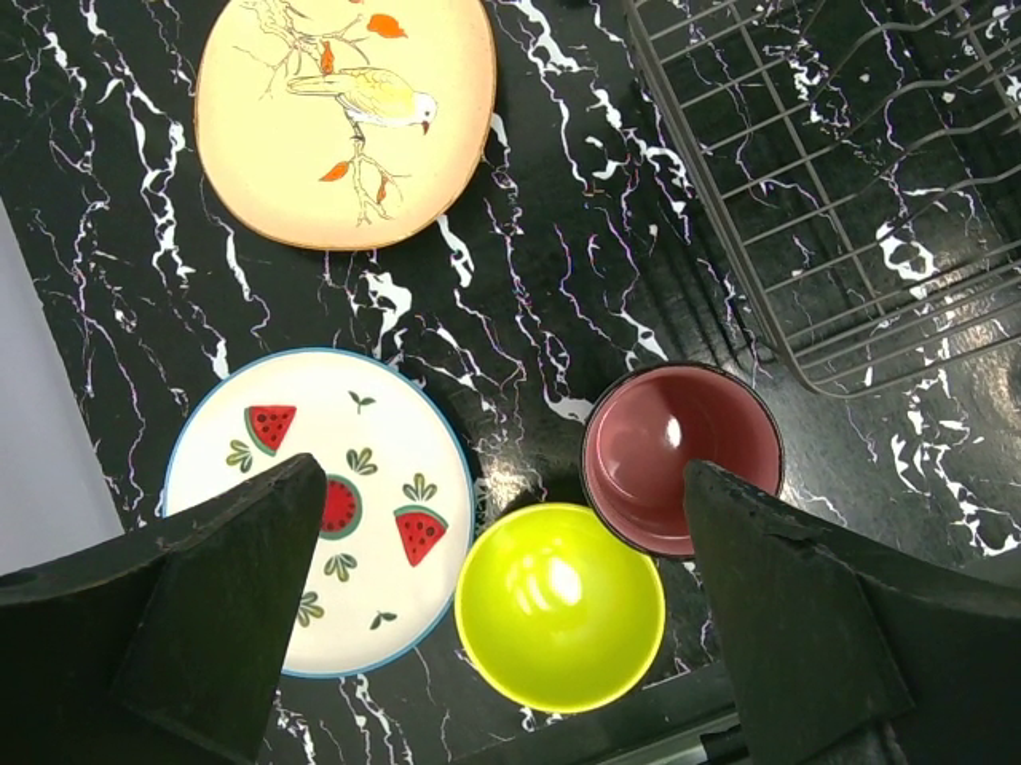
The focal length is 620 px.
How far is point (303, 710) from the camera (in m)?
0.405
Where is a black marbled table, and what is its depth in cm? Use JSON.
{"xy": [527, 207], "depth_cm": 39.7}
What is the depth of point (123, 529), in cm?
42.6
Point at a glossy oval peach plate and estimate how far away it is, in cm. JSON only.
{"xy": [343, 112], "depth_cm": 40.5}
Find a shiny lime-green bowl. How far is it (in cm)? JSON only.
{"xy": [559, 606], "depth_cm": 36.8}
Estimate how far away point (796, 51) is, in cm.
37.9
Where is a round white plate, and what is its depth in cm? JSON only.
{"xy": [380, 552], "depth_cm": 39.4}
